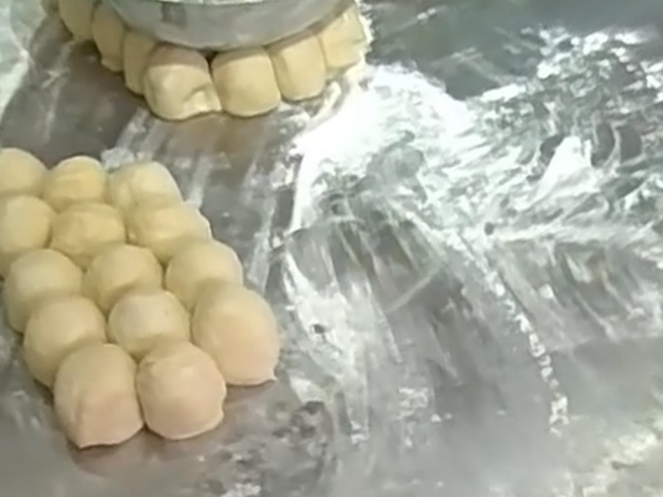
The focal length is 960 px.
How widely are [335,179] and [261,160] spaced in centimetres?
6.1

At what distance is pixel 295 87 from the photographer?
0.823 meters

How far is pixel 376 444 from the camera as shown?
0.570 metres

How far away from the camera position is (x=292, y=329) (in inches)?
24.86

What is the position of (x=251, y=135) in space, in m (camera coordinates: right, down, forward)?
(-0.066, -0.091, 0.790)

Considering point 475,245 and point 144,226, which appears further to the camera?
point 475,245

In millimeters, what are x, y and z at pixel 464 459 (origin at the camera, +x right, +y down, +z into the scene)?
(78, 125, 566)

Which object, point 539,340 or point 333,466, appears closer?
point 333,466

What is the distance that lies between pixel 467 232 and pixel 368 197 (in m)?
0.079

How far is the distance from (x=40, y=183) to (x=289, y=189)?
18.8 centimetres

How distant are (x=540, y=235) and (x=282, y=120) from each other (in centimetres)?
23.2

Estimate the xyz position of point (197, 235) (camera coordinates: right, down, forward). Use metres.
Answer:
(-0.088, -0.009, 0.626)

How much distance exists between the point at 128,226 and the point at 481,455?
27.0cm

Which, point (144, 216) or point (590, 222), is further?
point (590, 222)

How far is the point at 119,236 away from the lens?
0.630 meters

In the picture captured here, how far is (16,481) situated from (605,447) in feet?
1.142

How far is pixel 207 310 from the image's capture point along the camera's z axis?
1.874 ft

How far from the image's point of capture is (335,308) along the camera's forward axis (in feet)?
2.128

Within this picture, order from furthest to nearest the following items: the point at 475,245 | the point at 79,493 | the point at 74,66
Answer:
1. the point at 74,66
2. the point at 475,245
3. the point at 79,493

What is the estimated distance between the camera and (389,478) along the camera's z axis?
554 millimetres

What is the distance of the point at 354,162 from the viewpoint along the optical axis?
2.503 feet

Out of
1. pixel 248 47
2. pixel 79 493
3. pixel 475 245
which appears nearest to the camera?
pixel 79 493

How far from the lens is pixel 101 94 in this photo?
826 millimetres
